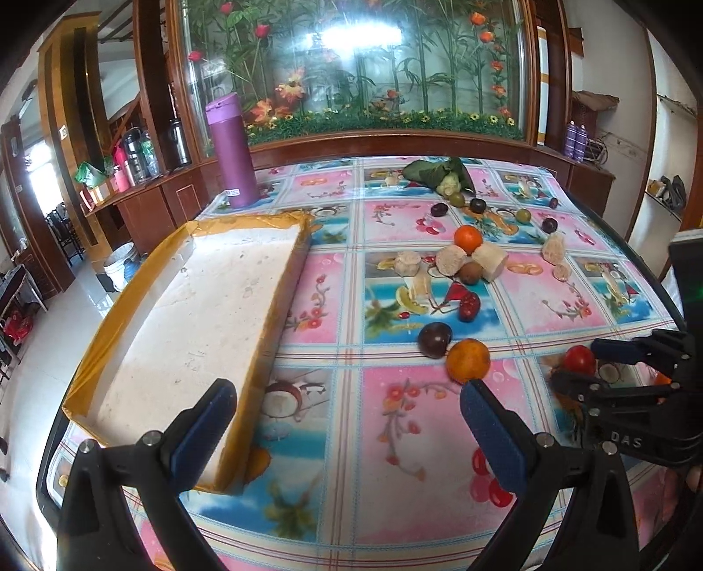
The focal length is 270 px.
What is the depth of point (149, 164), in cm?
114.8
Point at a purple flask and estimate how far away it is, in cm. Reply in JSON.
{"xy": [232, 149], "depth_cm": 38.8}
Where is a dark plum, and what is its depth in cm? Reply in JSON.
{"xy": [434, 339], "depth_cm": 18.6}
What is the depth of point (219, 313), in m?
0.249
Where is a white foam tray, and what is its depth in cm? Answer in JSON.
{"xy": [176, 330], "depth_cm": 23.7}
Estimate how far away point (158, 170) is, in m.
1.152
